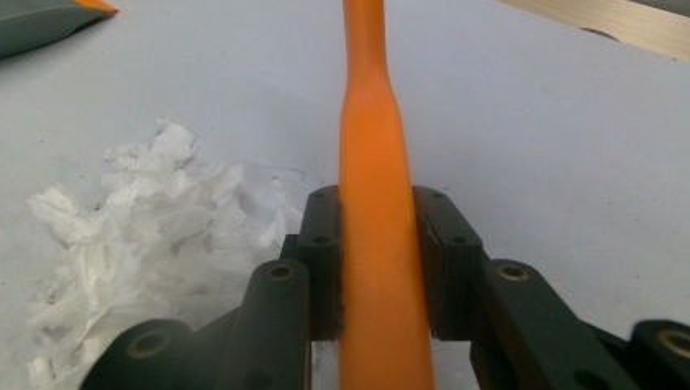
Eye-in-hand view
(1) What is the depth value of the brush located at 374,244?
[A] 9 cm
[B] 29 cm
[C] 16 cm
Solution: A
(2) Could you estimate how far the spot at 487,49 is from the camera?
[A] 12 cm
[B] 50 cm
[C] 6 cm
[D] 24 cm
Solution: D
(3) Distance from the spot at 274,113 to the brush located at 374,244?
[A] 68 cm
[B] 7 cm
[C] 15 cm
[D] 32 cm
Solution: C
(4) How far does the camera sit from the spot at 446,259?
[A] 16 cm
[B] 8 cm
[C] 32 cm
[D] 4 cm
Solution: B
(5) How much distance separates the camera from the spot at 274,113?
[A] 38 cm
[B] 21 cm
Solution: B
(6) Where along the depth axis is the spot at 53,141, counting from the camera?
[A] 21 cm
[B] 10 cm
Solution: A
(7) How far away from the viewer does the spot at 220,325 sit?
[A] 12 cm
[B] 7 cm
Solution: B
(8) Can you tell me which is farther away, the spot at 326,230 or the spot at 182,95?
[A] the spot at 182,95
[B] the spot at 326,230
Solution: A
